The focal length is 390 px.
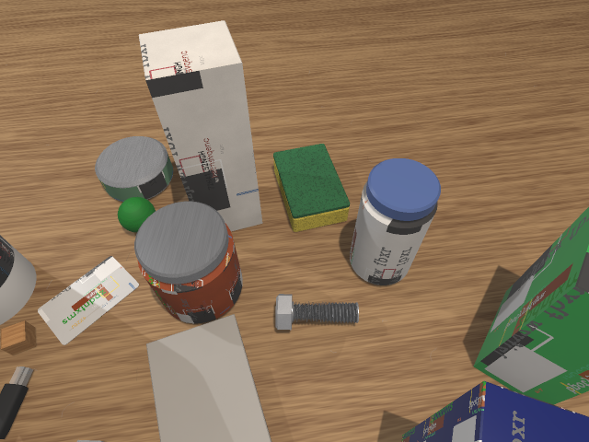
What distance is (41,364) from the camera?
363 millimetres

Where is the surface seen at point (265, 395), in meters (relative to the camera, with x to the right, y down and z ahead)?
(-0.025, 0.153, 0.345)

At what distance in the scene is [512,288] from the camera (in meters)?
0.381

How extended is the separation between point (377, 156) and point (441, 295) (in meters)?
0.202

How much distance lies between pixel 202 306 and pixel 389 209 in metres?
0.183

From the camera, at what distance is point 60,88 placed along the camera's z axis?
1.989ft

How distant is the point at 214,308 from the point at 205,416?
90 mm

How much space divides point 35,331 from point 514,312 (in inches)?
17.15

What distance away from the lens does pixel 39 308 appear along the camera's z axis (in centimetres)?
39.4

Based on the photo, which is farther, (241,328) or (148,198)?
(148,198)

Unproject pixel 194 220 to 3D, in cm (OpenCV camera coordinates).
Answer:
(-8.6, 0.0, 33.8)

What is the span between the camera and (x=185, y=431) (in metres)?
0.309

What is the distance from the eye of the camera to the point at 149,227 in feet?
1.097

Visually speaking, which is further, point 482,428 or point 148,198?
point 148,198

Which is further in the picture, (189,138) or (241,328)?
(241,328)

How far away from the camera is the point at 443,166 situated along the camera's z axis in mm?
504

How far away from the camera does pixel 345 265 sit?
1.380 ft

